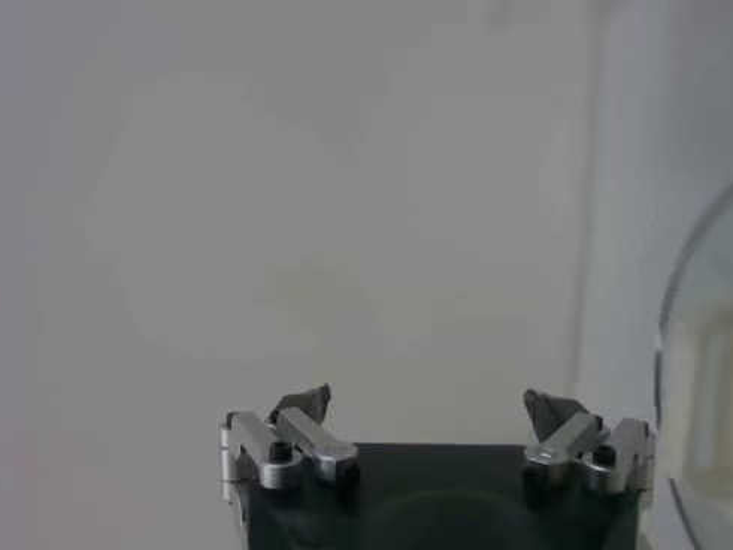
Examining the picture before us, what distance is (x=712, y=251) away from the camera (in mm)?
331

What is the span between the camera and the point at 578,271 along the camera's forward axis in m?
0.60

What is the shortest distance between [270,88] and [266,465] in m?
0.59

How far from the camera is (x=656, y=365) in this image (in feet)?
1.34

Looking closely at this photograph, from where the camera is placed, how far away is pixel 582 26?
1.843 ft

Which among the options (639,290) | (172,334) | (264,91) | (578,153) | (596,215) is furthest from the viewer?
(172,334)

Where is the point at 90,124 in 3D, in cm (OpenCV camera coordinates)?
(-36.2, -19.7, 67.7)

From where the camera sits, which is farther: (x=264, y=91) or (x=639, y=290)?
(x=264, y=91)

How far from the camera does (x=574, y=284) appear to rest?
0.61 m

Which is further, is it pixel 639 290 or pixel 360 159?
pixel 360 159

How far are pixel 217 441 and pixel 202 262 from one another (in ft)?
0.82

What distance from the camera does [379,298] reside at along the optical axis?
65.0 cm

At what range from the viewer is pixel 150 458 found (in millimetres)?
720

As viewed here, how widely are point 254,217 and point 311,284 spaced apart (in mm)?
116

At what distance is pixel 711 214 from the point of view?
33.4 cm

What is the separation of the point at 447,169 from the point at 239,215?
28.0 cm

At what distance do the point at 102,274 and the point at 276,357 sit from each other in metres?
0.26

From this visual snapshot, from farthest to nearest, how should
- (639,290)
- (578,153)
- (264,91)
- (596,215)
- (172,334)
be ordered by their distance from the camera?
(172,334)
(264,91)
(578,153)
(596,215)
(639,290)

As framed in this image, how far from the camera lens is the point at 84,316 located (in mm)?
707

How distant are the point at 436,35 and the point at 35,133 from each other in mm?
541

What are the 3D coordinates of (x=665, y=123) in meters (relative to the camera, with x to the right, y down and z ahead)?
(0.253, -0.128, 0.393)

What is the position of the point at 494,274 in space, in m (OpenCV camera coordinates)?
(0.167, -0.001, 0.624)
